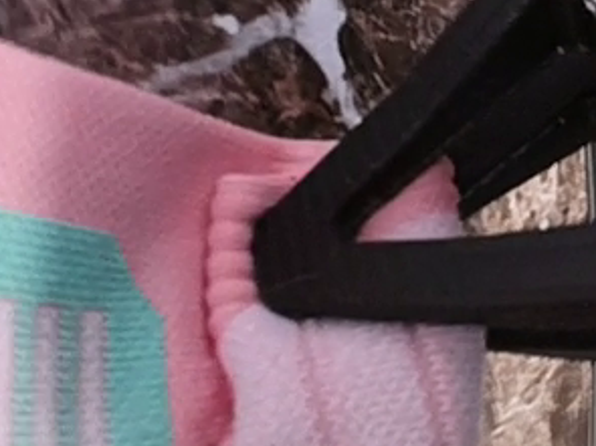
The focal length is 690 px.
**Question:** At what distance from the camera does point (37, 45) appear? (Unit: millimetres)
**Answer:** Close to 100 millimetres.

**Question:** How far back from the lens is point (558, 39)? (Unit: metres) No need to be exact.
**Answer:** It's about 0.09 metres away.

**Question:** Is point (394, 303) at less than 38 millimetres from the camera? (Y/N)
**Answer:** N

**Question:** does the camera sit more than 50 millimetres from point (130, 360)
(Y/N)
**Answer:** Y

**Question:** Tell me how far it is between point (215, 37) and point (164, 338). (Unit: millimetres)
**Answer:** Around 54 millimetres.

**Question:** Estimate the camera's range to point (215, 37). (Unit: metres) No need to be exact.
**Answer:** 0.12 metres, roughly.

